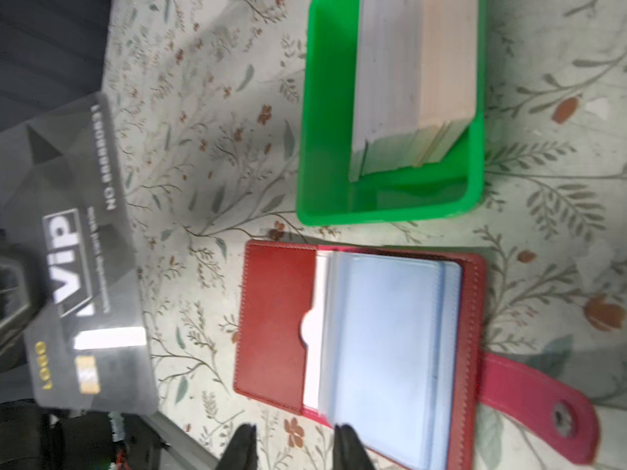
Operator: whats the distance gripper tips -> the red card holder at pixel [278, 330]
Answer in cm.
Robot: 13.9 centimeters
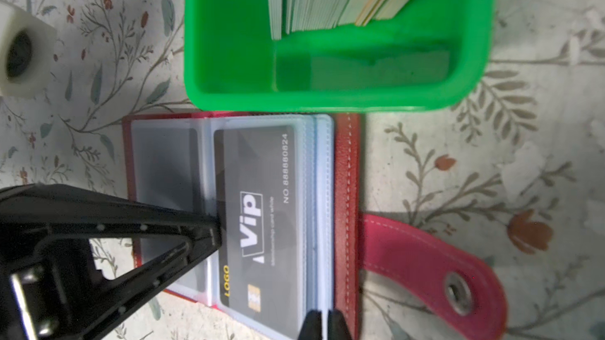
Operator: whats the distance gripper tips -> the green tray at pixel [225, 32]
Answer in cm.
Robot: 10.6 centimeters
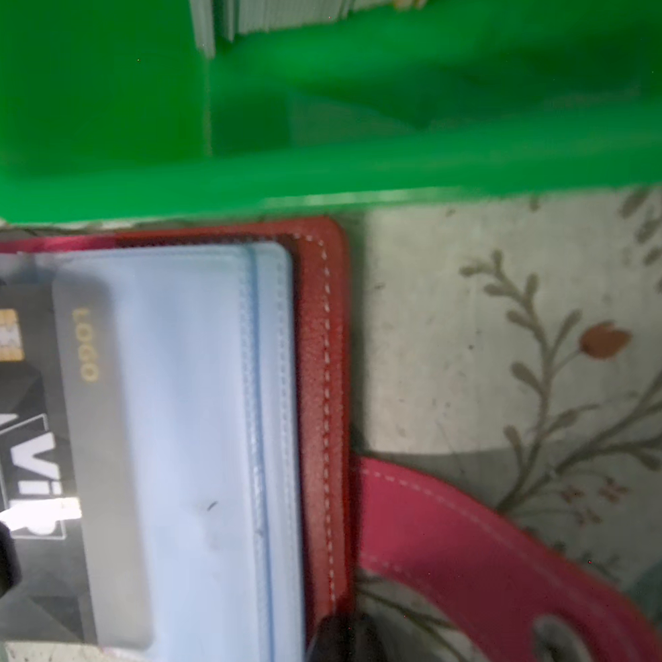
Operator: whats the distance gripper tips -> the green tray at pixel [119, 128]
Answer in cm.
Robot: 10.0 centimeters
